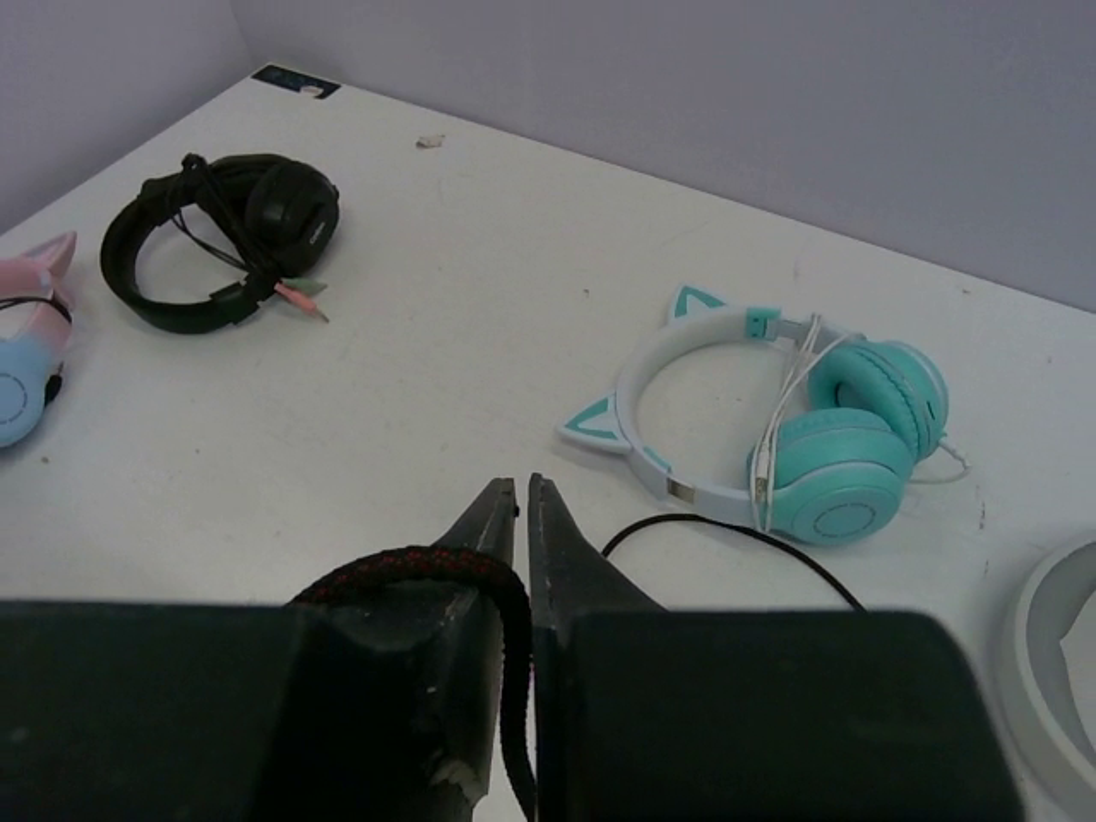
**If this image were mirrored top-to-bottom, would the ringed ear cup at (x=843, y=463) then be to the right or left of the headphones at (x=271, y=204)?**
right

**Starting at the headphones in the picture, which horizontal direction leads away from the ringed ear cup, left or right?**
left

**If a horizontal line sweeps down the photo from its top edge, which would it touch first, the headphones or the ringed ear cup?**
the headphones

